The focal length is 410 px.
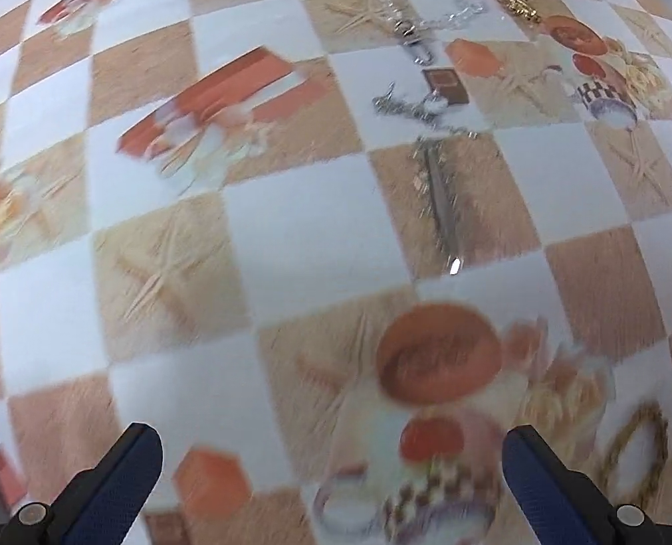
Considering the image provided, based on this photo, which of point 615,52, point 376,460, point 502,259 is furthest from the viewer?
point 615,52

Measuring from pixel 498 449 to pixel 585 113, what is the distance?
193mm

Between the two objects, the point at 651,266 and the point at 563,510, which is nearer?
the point at 563,510

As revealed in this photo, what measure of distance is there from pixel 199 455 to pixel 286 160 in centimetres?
13.0

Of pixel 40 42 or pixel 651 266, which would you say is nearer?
pixel 651 266

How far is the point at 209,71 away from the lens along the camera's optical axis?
0.627 feet

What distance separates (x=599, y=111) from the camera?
0.198 meters

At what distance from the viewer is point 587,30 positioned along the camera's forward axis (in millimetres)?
221

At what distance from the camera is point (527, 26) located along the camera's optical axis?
0.703 feet

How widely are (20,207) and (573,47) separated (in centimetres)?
34.9

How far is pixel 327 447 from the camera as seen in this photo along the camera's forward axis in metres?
0.146

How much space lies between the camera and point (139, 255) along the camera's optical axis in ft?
0.537

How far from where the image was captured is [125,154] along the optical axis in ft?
0.581

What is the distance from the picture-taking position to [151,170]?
17.5 centimetres

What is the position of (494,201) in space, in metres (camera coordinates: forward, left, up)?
(0.176, -0.072, 0.033)

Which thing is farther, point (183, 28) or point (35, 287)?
point (183, 28)

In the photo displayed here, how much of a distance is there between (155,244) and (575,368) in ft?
0.634

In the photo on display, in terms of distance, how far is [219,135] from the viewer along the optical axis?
180 millimetres

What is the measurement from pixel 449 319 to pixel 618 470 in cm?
11.7

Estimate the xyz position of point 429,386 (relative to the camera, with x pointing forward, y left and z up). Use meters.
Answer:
(0.154, -0.037, -0.044)

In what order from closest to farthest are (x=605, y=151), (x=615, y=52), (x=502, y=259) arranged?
(x=502, y=259)
(x=605, y=151)
(x=615, y=52)

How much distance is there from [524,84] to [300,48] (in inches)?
4.92

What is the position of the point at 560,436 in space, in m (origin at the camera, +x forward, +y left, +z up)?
(0.149, -0.099, -0.069)
